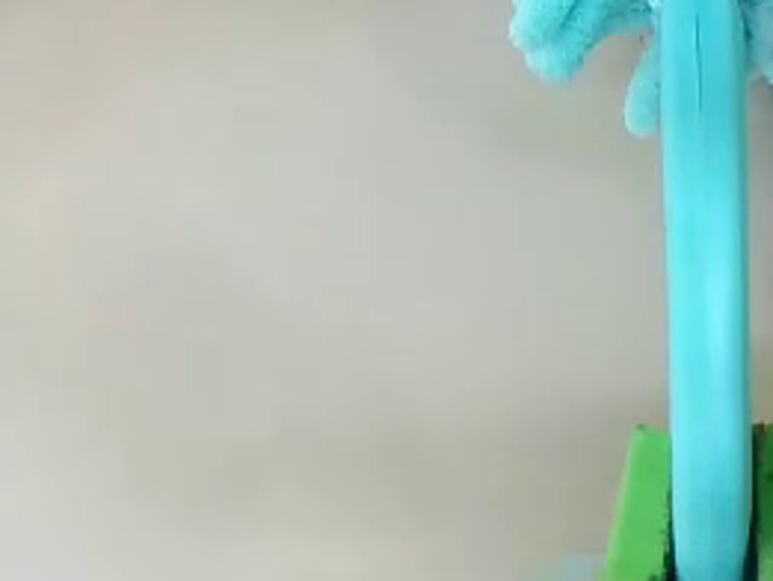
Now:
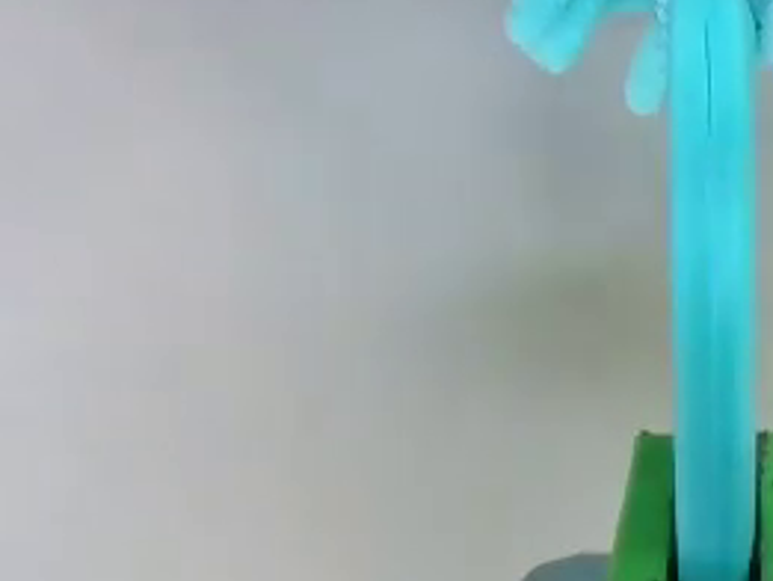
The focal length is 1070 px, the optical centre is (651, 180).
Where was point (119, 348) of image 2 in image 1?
out of view
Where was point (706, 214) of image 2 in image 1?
moved
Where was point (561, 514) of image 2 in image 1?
out of view
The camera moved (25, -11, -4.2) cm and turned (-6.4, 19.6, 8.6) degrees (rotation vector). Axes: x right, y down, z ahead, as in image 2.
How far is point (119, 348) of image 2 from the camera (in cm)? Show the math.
Match in image 1: out of view, so can't triangulate
Depth by eye: about 25.2 cm
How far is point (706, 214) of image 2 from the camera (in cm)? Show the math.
Match in image 1: it moved, so can't triangulate
Depth by eye: about 11.9 cm
